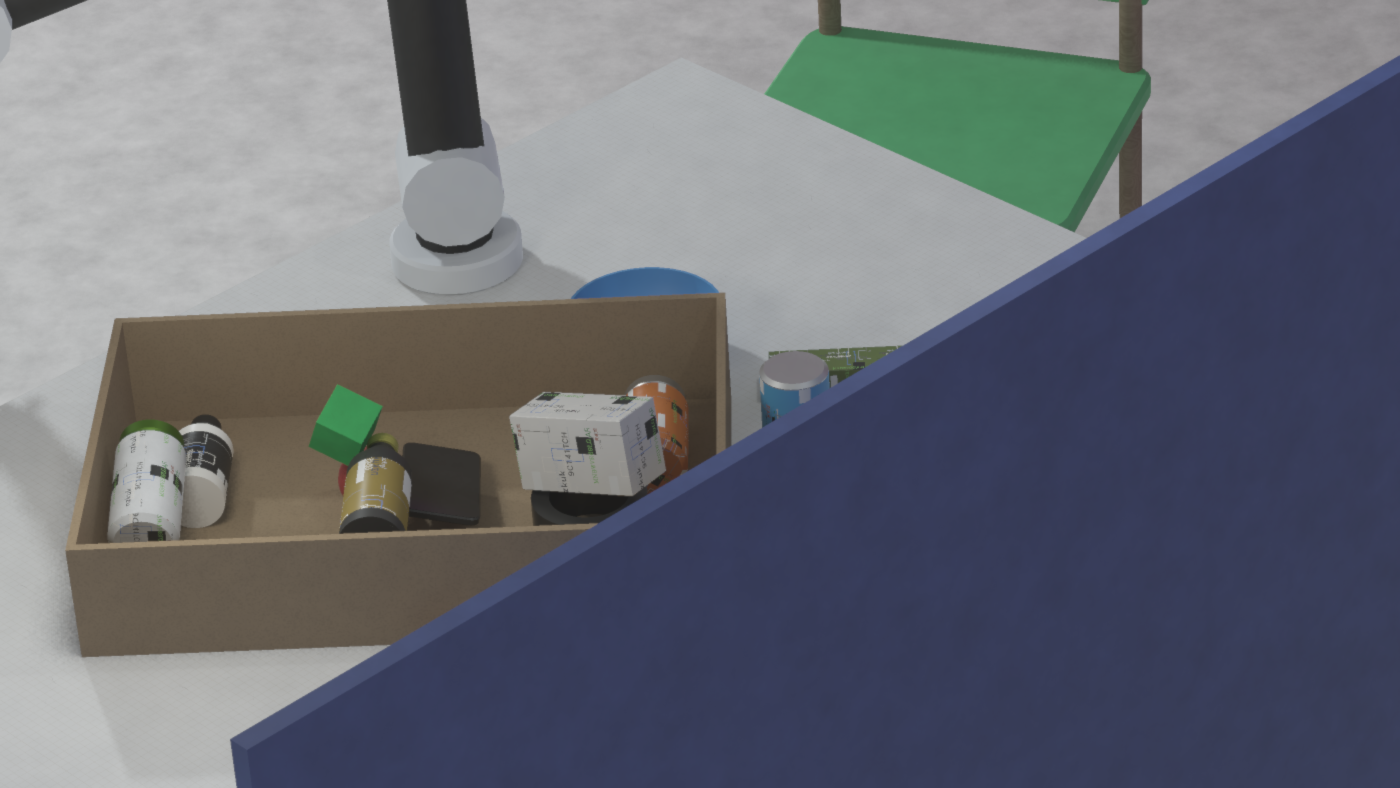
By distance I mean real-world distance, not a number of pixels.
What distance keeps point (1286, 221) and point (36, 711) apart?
1215 millimetres

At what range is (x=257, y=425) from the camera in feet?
14.733

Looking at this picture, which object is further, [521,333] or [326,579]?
[521,333]

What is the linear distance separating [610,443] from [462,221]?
0.528 meters

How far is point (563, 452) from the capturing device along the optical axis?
4.231 metres

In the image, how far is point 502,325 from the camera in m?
4.444

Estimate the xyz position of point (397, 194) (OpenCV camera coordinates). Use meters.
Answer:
(-0.413, -0.273, 6.200)

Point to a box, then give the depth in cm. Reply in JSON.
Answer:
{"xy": [587, 443], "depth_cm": 421.2}

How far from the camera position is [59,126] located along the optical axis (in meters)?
6.411

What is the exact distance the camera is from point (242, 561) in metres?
4.121

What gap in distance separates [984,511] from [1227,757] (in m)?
0.565

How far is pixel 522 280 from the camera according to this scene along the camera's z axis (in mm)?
4704

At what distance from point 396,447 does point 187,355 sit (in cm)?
29.9

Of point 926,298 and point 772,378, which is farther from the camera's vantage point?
point 926,298

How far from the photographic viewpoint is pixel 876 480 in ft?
12.460

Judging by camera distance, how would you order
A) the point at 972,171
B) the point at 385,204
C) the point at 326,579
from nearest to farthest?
the point at 326,579
the point at 972,171
the point at 385,204

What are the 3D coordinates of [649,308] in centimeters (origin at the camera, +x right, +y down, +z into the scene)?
(-4.9, -8.4, 443.3)

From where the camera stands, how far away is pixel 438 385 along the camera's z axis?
4.482 meters
